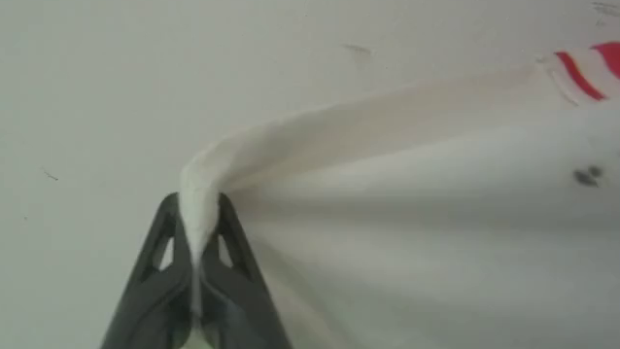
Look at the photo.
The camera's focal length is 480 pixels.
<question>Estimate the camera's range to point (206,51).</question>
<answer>Roughly 297 millimeters from the viewpoint.</answer>
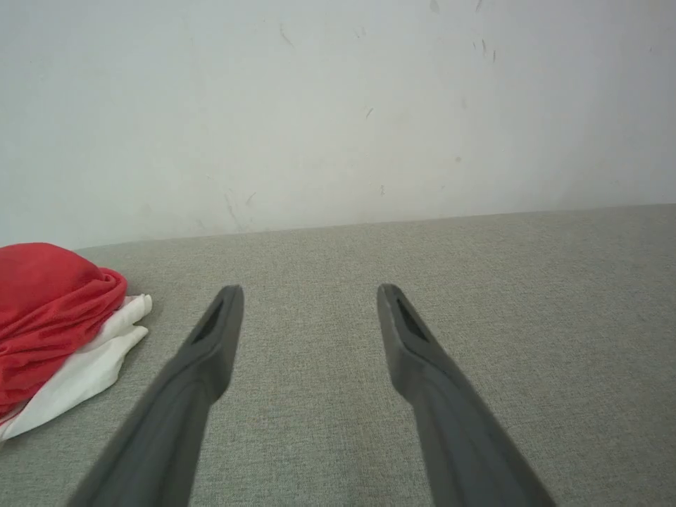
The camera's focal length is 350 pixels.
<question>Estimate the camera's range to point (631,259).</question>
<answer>Roughly 385 millimeters from the viewpoint.</answer>
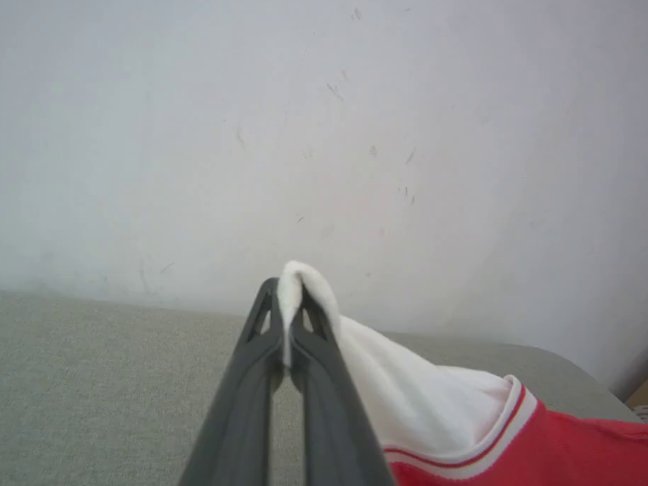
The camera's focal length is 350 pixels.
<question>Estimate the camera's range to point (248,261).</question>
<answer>Roughly 583 millimeters from the viewpoint.</answer>
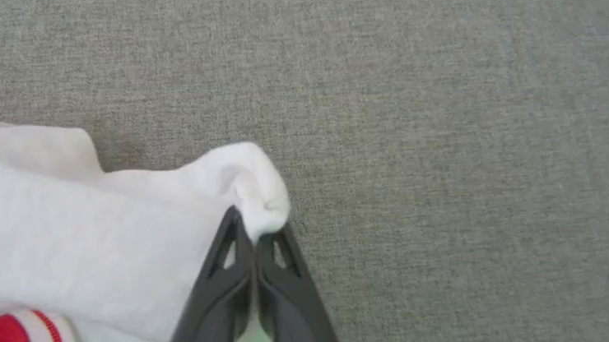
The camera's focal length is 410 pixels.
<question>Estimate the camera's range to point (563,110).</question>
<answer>Roughly 175 millimeters from the viewpoint.</answer>
